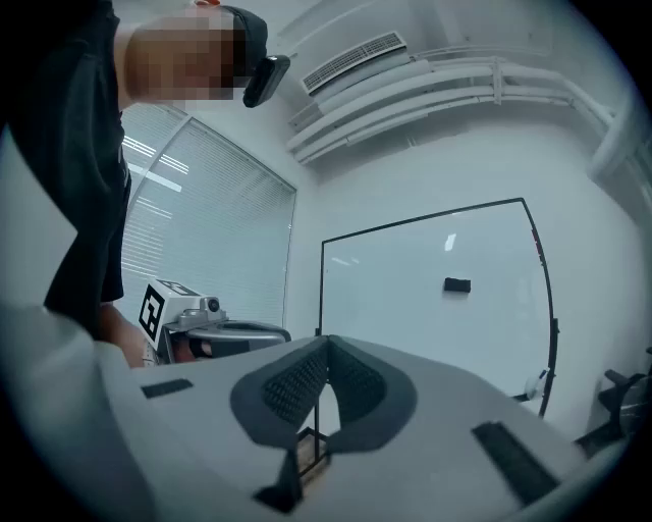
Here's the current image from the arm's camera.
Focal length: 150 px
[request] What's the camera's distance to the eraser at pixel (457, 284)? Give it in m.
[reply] 0.542
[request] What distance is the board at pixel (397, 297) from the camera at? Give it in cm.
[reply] 71.3
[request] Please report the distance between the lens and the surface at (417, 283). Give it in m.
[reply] 0.674
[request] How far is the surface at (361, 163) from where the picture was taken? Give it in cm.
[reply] 149.6
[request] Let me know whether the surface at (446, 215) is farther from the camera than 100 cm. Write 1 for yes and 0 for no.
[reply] 0
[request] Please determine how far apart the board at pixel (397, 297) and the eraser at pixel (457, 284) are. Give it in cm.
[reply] 28.4
